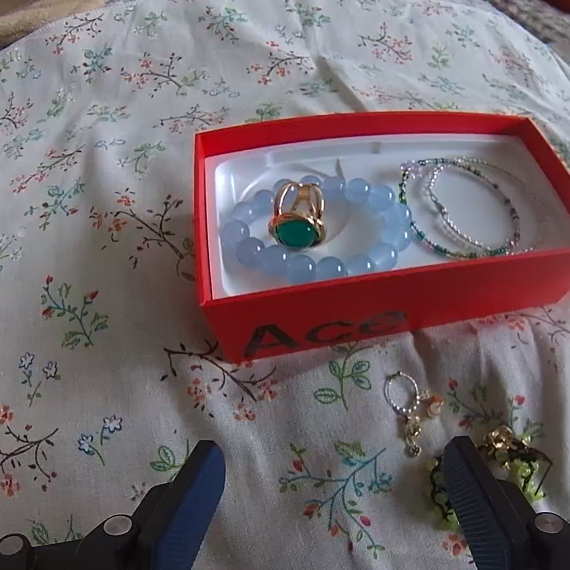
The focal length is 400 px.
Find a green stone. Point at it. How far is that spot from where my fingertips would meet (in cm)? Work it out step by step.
Where the fingertips would meet: at (336, 439), depth ≈ 13.1 cm
Green stone: at (296, 234), depth ≈ 15.0 cm
Ahead = object depth - fingertip depth = 15.0 - 13.1 = 1.9 cm
Right of the fingertips ≈ -1.6 cm
Down from the fingertips ≈ -7.4 cm
Total distance = sqrt(ahead^2 + right^2 + down^2) = sqrt(1.9^2 + (-1.6)^2 + (-7.4)^2) = 7.8 cm
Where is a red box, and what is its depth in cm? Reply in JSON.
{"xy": [302, 316], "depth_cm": 14.6}
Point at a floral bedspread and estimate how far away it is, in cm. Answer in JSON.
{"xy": [65, 370], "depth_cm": 15.4}
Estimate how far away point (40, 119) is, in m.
0.25
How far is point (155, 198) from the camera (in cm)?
20.2
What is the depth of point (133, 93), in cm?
26.5
